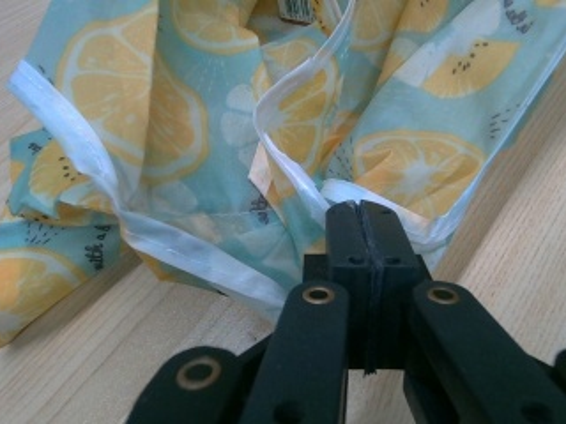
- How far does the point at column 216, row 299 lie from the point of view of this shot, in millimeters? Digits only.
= 144
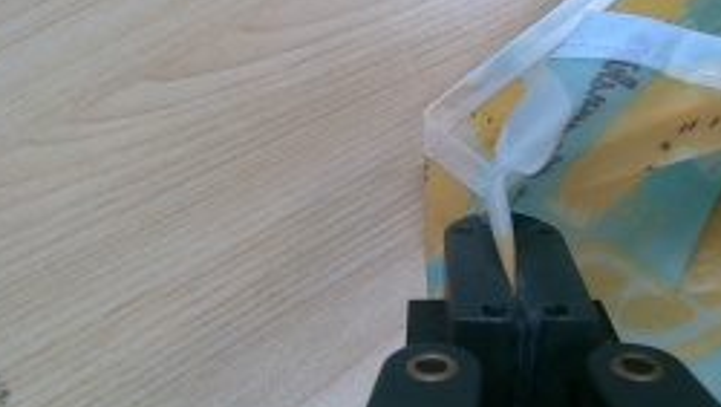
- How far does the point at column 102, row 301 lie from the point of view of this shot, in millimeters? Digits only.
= 154
